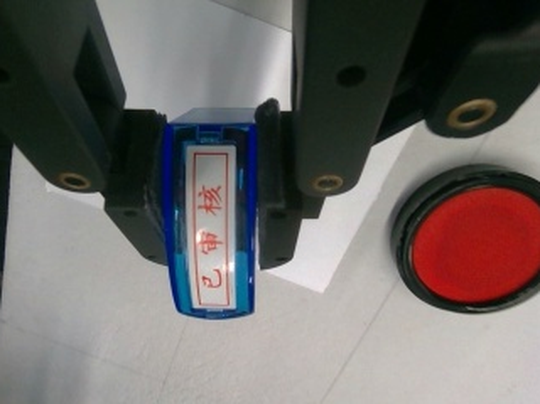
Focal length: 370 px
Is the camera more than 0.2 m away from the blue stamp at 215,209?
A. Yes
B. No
B.
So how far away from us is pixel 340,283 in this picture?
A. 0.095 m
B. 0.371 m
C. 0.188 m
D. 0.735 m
C.
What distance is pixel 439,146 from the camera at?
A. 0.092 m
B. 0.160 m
B.
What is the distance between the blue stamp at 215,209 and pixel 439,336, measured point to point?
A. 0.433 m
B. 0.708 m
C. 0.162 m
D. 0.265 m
C.
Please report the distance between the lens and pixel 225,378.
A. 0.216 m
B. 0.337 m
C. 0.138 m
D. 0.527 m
A.
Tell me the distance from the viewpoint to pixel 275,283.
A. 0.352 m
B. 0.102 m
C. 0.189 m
C.
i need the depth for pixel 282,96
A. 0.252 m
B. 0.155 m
B.
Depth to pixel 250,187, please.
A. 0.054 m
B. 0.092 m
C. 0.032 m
B.
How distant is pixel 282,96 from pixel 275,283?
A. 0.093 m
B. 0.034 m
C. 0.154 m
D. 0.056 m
A.
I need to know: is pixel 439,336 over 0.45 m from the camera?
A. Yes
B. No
B.
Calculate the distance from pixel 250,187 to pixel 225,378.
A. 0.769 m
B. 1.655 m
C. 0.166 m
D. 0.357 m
C.
